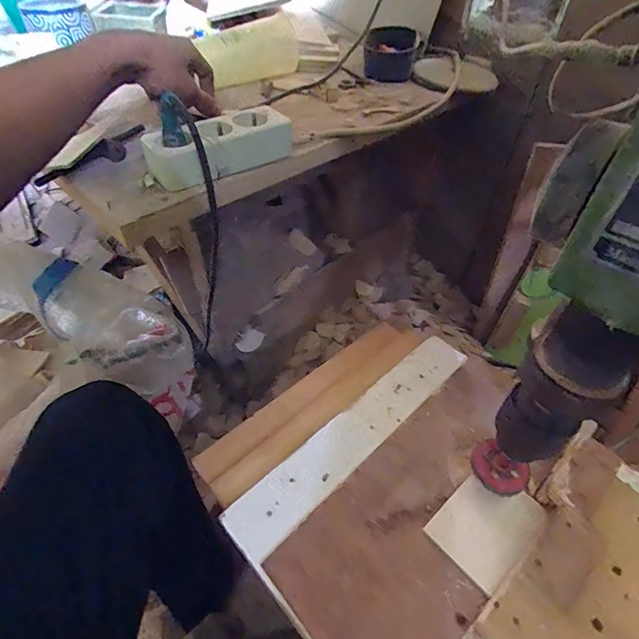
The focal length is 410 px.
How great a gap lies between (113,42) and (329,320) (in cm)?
62.6

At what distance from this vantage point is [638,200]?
0.177 m

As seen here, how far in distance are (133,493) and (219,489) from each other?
14.8cm

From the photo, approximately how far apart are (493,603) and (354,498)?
135 mm

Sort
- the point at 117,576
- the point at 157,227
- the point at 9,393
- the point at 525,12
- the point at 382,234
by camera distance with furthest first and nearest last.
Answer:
the point at 382,234, the point at 525,12, the point at 9,393, the point at 117,576, the point at 157,227

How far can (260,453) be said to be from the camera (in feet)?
1.477

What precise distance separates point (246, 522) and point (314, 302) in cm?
56.4

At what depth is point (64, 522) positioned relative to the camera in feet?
1.506

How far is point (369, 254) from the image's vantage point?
1.012m

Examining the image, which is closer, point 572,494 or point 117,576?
point 572,494

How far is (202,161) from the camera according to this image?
0.408 m

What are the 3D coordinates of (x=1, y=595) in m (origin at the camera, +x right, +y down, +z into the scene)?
(-0.334, 0.290, 0.431)

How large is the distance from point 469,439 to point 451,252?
0.713 metres

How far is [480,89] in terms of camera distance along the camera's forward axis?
0.683 metres

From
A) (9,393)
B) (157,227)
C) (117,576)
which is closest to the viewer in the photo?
(157,227)

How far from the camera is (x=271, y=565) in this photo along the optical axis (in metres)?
0.352

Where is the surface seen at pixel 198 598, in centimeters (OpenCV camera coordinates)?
(-15.6, 36.0, 52.9)

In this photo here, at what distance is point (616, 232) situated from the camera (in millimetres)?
189

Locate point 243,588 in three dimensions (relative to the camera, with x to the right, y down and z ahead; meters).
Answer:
(-0.130, 0.463, 0.705)

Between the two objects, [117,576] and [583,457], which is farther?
[117,576]

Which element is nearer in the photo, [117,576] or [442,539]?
[442,539]

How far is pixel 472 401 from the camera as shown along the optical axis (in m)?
0.471

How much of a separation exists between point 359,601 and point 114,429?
31.1 centimetres
